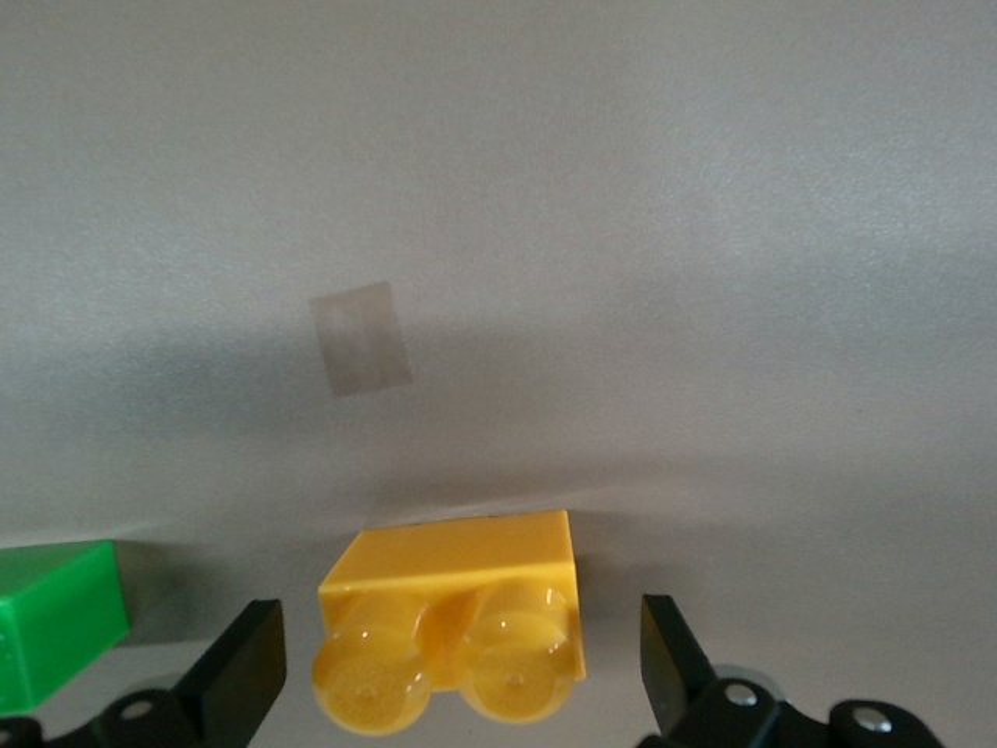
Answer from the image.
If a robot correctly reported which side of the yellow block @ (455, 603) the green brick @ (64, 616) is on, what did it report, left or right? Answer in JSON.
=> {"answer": "left"}
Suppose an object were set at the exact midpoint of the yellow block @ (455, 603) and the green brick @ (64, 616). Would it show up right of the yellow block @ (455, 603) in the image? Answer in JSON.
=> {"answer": "no"}
